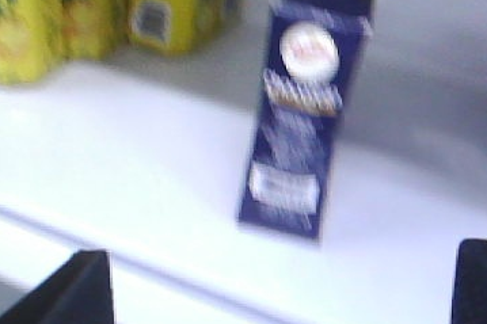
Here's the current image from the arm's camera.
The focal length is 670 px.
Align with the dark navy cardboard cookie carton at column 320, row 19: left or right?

Should be right.

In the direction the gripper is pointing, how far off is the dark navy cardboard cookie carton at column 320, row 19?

It's 0.171 m.

